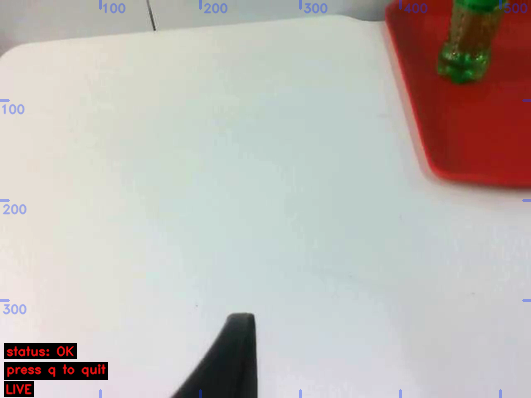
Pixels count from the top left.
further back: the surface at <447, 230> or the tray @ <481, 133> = tray @ <481, 133>
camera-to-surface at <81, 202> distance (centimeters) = 52.5
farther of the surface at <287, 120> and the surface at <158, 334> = surface at <287, 120>
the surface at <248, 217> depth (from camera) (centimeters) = 50.4
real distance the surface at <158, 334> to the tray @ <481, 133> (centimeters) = 40.3
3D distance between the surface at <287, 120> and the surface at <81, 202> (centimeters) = 24.5
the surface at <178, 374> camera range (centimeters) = 40.4
